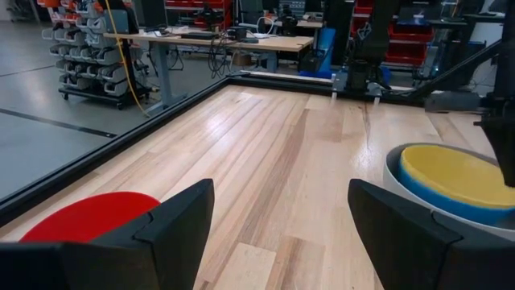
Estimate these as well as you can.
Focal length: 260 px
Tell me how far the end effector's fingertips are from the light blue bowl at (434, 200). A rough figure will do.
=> Measured at the fingertips, my distance to the light blue bowl at (434, 200) is 0.23m.
